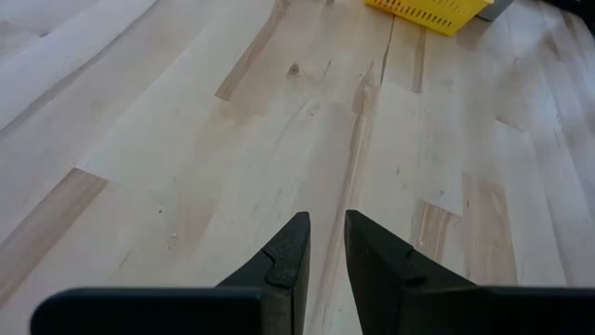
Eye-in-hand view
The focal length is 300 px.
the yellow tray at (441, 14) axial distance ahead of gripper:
31.9 cm
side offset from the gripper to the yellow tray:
Right 16.4 cm
